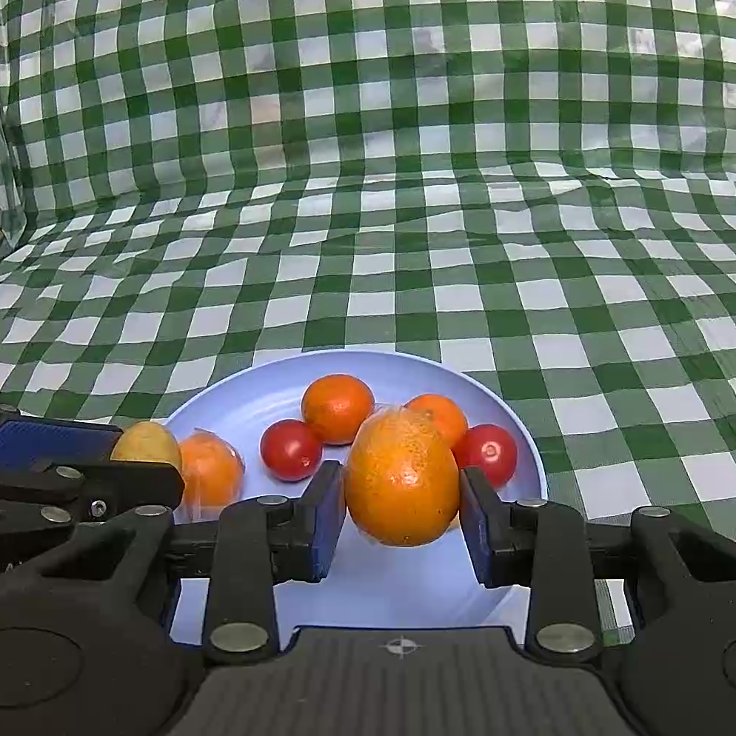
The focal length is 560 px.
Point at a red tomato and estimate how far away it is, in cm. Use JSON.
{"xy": [290, 450], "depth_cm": 26.2}
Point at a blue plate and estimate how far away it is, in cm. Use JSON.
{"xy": [380, 587], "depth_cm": 21.9}
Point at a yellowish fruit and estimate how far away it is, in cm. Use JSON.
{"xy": [146, 440], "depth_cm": 17.0}
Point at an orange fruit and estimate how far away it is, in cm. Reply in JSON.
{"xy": [401, 470], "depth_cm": 13.4}
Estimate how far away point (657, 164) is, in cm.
57.3
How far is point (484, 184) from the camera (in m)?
0.53
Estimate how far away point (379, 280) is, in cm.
41.9
